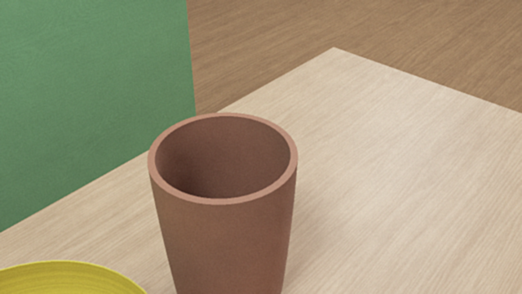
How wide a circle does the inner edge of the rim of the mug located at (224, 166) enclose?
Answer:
8.6 centimeters
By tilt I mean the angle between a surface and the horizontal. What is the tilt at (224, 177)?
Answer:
87°
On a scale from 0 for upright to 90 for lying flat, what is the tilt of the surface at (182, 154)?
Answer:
1°
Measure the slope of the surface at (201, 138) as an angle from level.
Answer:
89°
